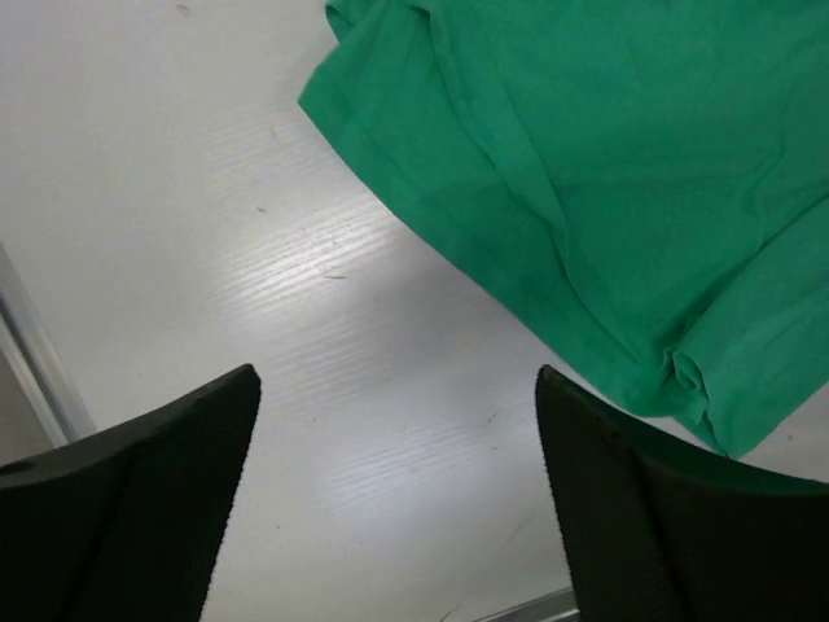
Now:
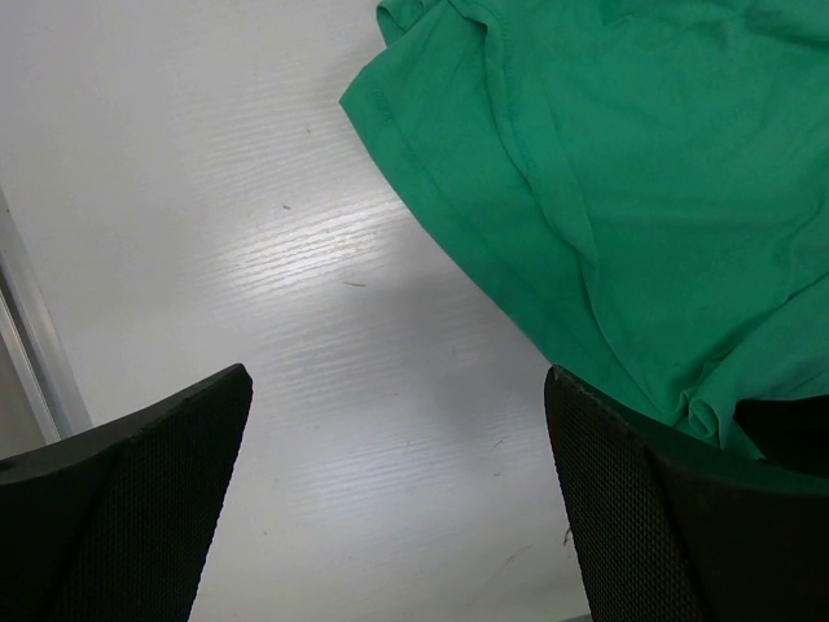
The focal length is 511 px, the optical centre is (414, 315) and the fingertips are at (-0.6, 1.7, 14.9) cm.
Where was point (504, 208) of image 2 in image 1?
[470, 187]
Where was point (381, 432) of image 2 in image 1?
[377, 418]
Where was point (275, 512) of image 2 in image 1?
[283, 505]
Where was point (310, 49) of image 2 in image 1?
[266, 55]
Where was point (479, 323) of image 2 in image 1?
[461, 301]
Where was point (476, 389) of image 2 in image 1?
[465, 367]
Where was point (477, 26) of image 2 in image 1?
[421, 13]
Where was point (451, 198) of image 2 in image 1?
[419, 184]
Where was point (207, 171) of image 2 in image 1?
[183, 184]
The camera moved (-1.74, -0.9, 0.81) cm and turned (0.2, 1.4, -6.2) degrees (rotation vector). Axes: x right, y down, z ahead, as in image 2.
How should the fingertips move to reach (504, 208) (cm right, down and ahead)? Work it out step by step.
Match in image 1: (470, 187)
Lens distortion: small
Without the rotation = (470, 187) rotated by (-0.2, -1.4, 6.2) degrees = (471, 195)
Disparity in x = 471 − 504 = -33 px
Pixels from centre = 471 − 414 = 57 px
Depth = (focal length × move right − pixels from centre × move ahead) / disparity = (511 × (-1.74) − 57 × 0.81) / (-33) = (-889.14 − 46.17) / (-33) = -935.31 / (-33) = 28.3 cm
Right of the camera = (x − centre x) × depth / focal length = (504 − 414) × 28.3 / 511 = 5.0 cm
Down from the camera = (y − centre y) × depth / focal length = (208 − 315) × 28.3 / 511 = -5.9 cm
Offset = (right, down, depth) − fingertips = (5.0, -5.9, 28.3) − (-0.6, 1.7, 14.9) = (5.6, -7.6, 13.4) cm
Between the fingers? no
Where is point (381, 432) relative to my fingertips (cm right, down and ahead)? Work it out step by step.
Match in image 1: (377, 418)
Lens distortion: small
Without the rotation = (377, 418) rotated by (-0.2, -1.4, 6.2) degrees = (353, 415)
Disparity in x = 353 − 381 = -28 px
Pixels from centre = 353 − 414 = -61 px
Depth = (focal length × move right − pixels from centre × move ahead) / disparity = (511 × (-1.74) − (-61) × 0.81) / (-28) = (-889.14 − (-49.41)) / (-28) = -839.73 / (-28) = 30.0 cm
Right of the camera = (x − centre x) × depth / focal length = (381 − 414) × 30.0 / 511 = -1.9 cm
Down from the camera = (y − centre y) × depth / focal length = (432 − 315) × 30.0 / 511 = 6.9 cm
Offset = (right, down, depth) − fingertips = (-1.9, 6.9, 30.0) − (-0.6, 1.7, 14.9) = (-1.3, 5.2, 15.1) cm
Between the fingers? no
